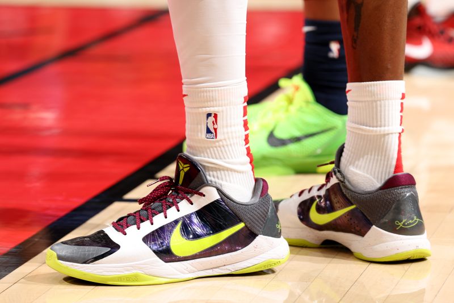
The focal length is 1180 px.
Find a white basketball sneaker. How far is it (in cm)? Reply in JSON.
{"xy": [179, 235], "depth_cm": 151.8}
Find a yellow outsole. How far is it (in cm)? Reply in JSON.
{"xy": [141, 277], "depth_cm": 150.2}
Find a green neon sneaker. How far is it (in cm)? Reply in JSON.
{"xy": [294, 132], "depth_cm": 205.2}
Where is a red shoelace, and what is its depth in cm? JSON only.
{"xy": [158, 197], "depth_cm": 155.4}
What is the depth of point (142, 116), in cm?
245.6
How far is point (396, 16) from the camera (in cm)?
153.7
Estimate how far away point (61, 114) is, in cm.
247.3
